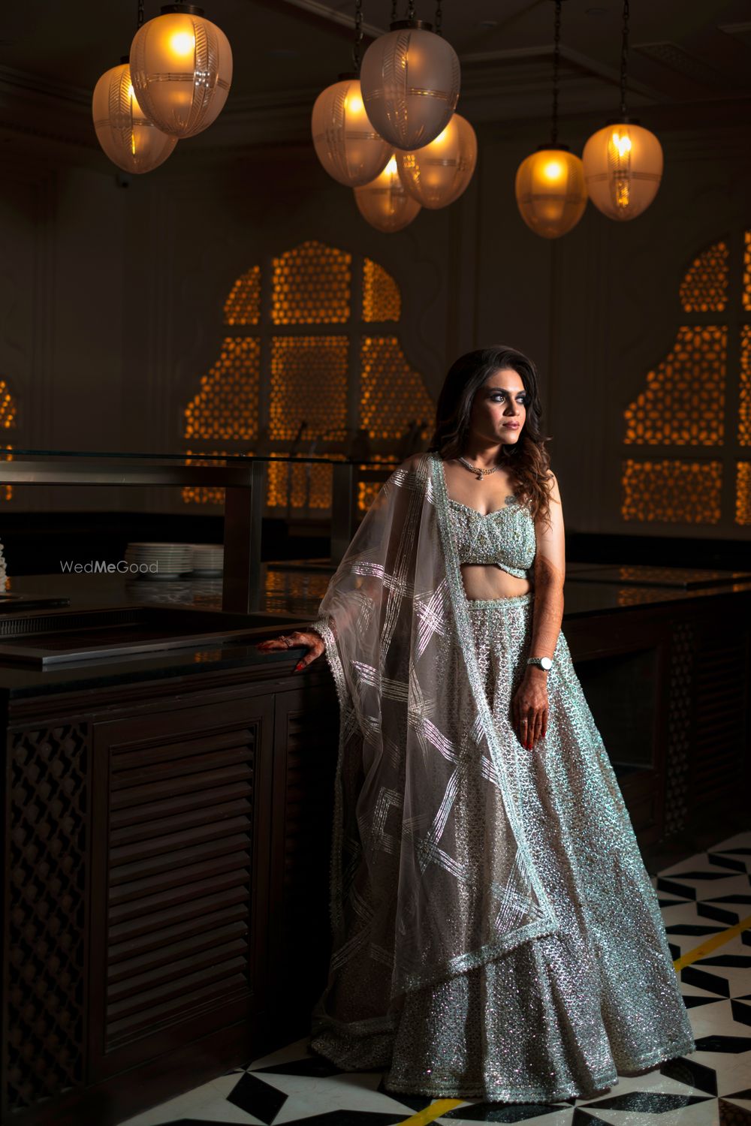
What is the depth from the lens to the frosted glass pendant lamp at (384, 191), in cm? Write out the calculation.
Edge pixels: (394, 155), (385, 232)
True span across the line of sight ~ 29.5 cm
Span in the image = sqrt((394 - 385)**2 + (232 - 155)**2) = 78 px
Focal length ~ 1340 px
Depth = focal length * true span / span in the image = 1340 * 29.5 / 78 = 506.8 cm
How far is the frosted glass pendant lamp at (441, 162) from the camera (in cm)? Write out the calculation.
Edge pixels: (405, 190), (477, 143)
True span across the line of sight ~ 28.8 cm
Span in the image = sqrt((477 - 405)**2 + (190 - 143)**2) = 86 px
Depth = focal length * true span / span in the image = 1340 * 28.8 / 86 = 448.7 cm
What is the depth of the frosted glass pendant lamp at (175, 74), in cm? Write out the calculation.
Edge pixels: (180, 9), (180, 140)
True span across the line of sight ~ 35.6 cm
Span in the image = 140 - 9 = 131 px
Depth = focal length * true span / span in the image = 1340 * 35.6 / 131 = 364.2 cm
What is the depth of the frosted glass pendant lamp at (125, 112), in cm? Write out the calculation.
Edge pixels: (100, 76), (157, 167)
True span across the line of sight ~ 32.9 cm
Span in the image = sqrt((157 - 100)**2 + (167 - 76)**2) = 107 px
Depth = focal length * true span / span in the image = 1340 * 32.9 / 107 = 412.0 cm
